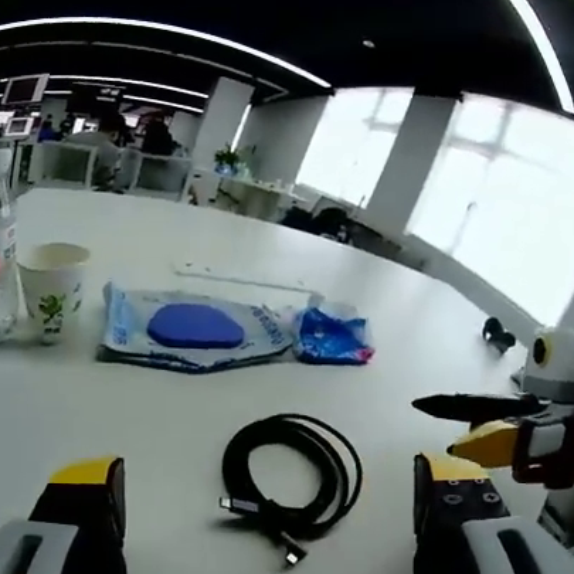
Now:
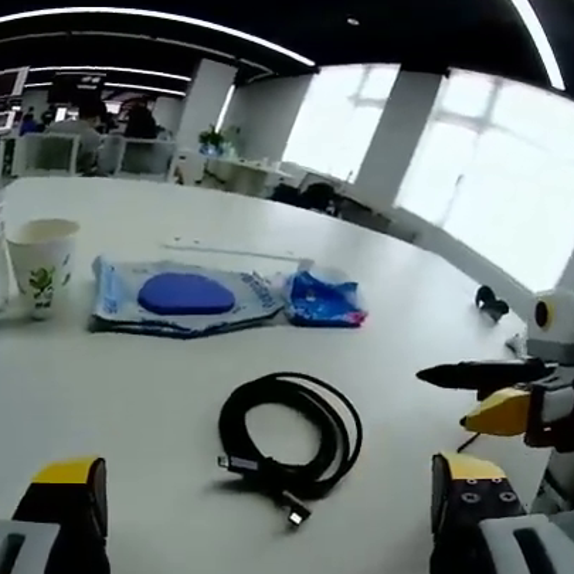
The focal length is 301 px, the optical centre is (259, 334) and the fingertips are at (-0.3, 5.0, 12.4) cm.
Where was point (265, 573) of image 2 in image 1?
out of view
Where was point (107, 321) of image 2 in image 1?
[115, 351]
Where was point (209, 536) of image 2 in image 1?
[208, 570]
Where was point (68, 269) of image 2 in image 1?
[79, 296]
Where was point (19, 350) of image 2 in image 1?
[27, 373]
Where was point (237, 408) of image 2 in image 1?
[240, 449]
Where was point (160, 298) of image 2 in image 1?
[170, 330]
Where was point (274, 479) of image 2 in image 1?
[273, 520]
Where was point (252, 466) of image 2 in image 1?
[253, 508]
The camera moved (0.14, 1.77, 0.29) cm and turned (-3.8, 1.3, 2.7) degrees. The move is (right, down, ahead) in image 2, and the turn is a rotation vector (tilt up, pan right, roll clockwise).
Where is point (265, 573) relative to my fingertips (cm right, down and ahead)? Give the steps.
Match in image 1: out of view, so can't triangulate
Estimated depth ≈ 13.2 cm
Right of the camera ≈ 0.3 cm
Down from the camera ≈ 13.7 cm
From the fingertips = (right, down, depth) − fingertips = (0.3, 13.7, 13.2) − (-0.3, 5.0, 12.4) = (0.6, 8.7, 0.8) cm
Between the fingers? no
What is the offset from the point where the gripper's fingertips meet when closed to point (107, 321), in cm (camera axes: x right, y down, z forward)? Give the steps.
Match in image 1: (115, 351)
Lens distortion: too large to triangulate
Estimated depth ≈ 25.0 cm
Right of the camera ≈ -14.0 cm
Down from the camera ≈ -1.2 cm
From the fingertips = (right, down, depth) − fingertips = (-14.0, -1.2, 25.0) − (-0.3, 5.0, 12.4) = (-13.7, -6.2, 12.6) cm
Between the fingers? no
